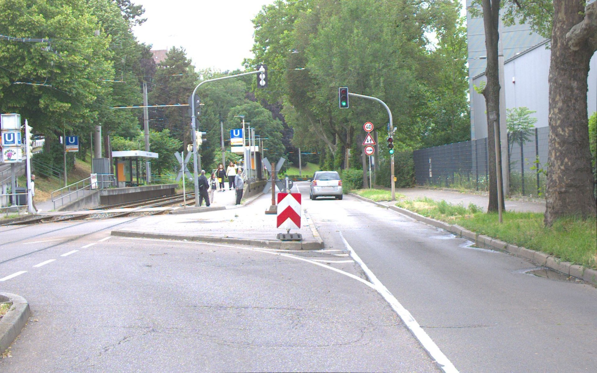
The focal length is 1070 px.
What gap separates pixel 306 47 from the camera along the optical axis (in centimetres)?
7612

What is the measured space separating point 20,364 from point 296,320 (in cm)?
350

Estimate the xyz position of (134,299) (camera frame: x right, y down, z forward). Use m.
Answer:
(-1.94, 1.39, 12.76)

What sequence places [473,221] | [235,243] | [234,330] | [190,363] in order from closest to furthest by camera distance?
[190,363]
[234,330]
[235,243]
[473,221]

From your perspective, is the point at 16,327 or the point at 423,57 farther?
the point at 423,57

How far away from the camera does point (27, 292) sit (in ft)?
44.7

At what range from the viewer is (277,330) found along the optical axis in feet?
33.9

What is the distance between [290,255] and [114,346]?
10372 millimetres

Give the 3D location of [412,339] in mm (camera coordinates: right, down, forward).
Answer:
(1072, 1436, 9817)

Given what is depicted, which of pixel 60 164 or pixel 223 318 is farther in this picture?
pixel 60 164

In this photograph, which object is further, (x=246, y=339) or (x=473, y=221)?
(x=473, y=221)

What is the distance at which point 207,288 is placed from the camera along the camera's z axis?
1399 cm

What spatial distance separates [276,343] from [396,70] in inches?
2286

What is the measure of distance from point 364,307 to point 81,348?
3.88 meters

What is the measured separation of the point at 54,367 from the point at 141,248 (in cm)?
1342

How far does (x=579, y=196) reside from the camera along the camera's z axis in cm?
1907

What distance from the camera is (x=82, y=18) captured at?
57.8 metres

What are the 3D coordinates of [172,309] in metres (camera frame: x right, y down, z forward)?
(-1.39, 1.40, 11.91)

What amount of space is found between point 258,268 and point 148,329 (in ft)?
22.4

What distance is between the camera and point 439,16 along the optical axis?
72.8m

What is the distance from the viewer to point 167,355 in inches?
349

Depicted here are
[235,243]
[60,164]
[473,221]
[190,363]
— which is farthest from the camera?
[60,164]

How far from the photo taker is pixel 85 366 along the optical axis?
8.40 meters
